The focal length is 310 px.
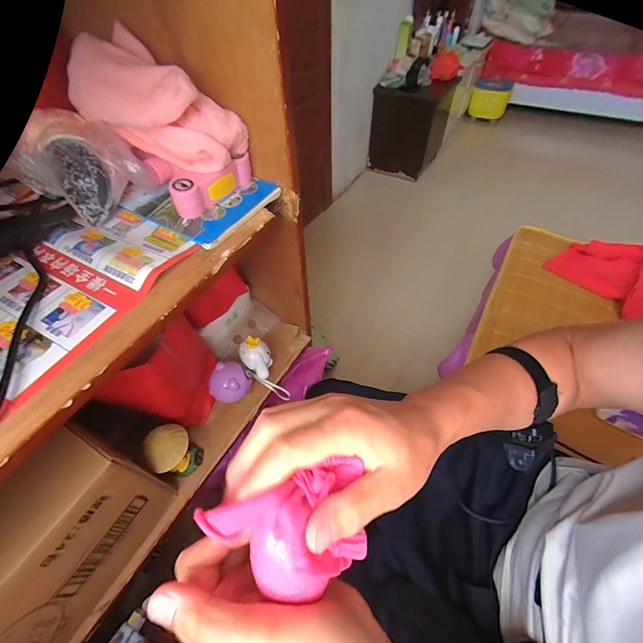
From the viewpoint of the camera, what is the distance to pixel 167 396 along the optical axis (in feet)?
1.43

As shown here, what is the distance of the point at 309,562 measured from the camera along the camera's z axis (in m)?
0.17

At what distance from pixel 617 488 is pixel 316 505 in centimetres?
30.1

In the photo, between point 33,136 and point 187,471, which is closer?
point 33,136

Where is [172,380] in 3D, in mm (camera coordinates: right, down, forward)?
(-203, 80, 426)

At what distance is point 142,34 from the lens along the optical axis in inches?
14.51

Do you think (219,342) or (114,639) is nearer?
(114,639)

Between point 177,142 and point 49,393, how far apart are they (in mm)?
271

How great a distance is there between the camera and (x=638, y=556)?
218 mm

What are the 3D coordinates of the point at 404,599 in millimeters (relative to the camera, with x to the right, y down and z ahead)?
(100, 334, 376)

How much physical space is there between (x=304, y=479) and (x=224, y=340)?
0.45m

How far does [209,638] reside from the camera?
16.0cm

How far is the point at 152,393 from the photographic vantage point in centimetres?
41.4

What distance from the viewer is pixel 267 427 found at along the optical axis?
208mm

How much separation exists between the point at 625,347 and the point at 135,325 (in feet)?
1.51

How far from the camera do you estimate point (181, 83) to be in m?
0.32

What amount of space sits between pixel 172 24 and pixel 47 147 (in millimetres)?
191

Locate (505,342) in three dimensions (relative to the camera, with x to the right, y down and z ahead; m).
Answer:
(0.447, 0.050, 0.761)

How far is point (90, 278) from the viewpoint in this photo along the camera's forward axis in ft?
1.08

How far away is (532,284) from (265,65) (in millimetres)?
842

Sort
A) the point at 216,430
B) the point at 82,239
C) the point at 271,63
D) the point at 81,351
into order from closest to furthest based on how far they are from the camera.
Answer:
the point at 81,351 < the point at 271,63 < the point at 82,239 < the point at 216,430

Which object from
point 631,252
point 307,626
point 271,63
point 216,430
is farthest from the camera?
point 631,252

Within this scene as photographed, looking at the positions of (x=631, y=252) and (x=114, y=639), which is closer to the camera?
(x=114, y=639)
